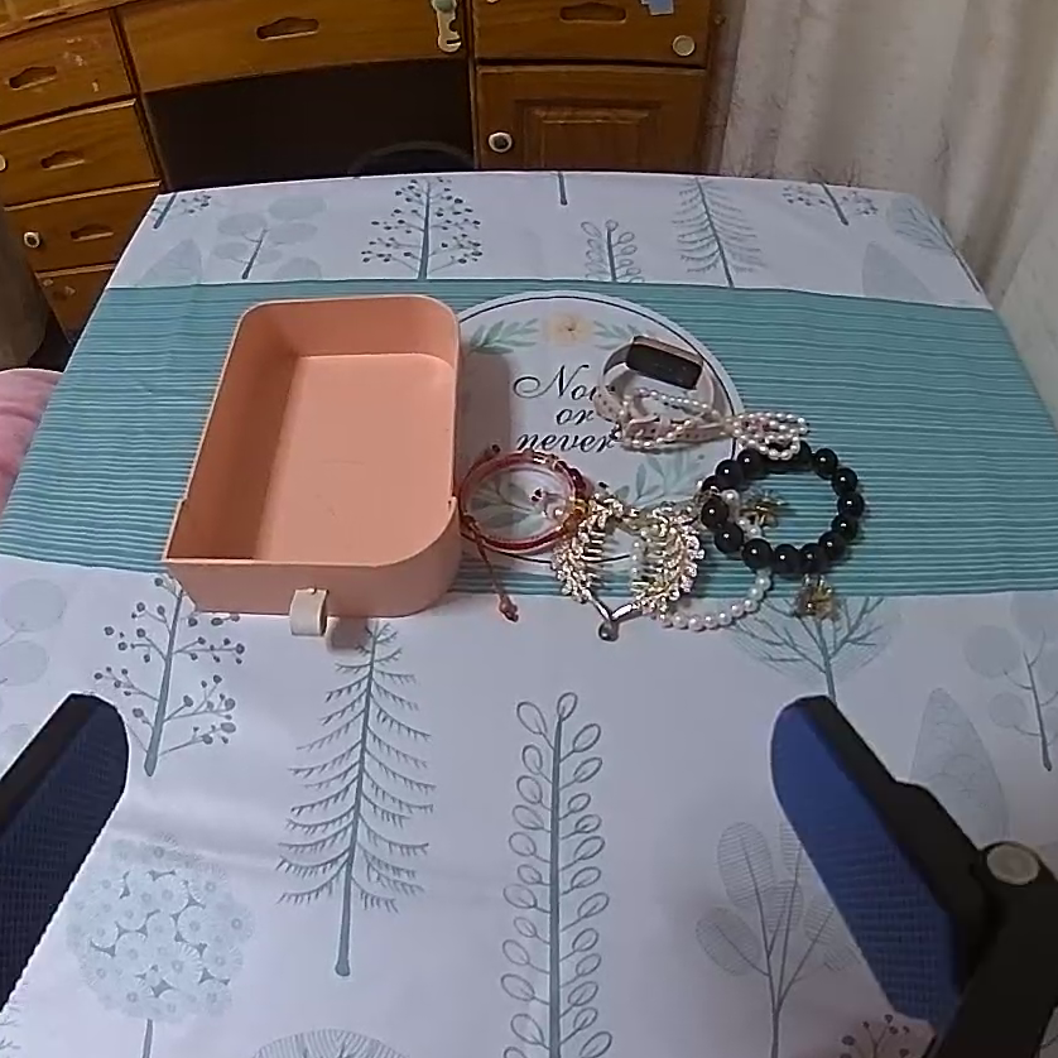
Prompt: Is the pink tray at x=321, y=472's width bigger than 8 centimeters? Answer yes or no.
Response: Yes.

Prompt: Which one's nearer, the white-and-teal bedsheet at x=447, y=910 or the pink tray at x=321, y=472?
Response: The white-and-teal bedsheet.

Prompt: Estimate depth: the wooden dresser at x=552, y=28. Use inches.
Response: 37.1 inches.

